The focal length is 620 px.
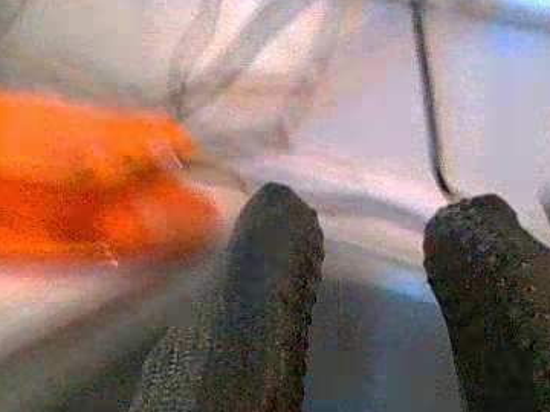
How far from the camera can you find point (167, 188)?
1.376 feet

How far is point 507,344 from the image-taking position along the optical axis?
71mm

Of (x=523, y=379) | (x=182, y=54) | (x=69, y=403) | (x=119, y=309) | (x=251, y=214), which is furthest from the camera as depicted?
(x=182, y=54)

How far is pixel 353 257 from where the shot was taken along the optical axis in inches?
17.48

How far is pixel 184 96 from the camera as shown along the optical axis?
1.816ft

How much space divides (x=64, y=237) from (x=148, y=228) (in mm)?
51

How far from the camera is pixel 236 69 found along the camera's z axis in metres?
0.531

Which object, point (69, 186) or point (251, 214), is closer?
point (251, 214)

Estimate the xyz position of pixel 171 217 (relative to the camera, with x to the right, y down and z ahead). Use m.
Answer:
(-0.068, 0.007, 0.420)

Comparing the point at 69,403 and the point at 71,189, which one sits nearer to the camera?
the point at 69,403

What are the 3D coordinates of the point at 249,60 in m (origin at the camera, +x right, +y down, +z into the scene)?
(-0.021, -0.127, 0.524)

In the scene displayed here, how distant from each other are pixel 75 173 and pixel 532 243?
0.309 metres

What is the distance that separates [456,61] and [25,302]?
34.3 centimetres

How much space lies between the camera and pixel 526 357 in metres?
0.067

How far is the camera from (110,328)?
0.310m

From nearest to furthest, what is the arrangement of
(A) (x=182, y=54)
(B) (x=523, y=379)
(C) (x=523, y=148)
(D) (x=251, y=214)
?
(B) (x=523, y=379)
(D) (x=251, y=214)
(C) (x=523, y=148)
(A) (x=182, y=54)

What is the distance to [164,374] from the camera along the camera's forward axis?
67 millimetres

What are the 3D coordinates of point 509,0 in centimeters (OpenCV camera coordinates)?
(17.4, -15.3, 43.0)

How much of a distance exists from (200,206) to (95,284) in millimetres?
104

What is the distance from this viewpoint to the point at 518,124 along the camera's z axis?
455 mm

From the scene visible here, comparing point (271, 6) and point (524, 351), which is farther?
point (271, 6)

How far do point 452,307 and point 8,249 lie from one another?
315 millimetres

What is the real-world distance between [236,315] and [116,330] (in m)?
0.255
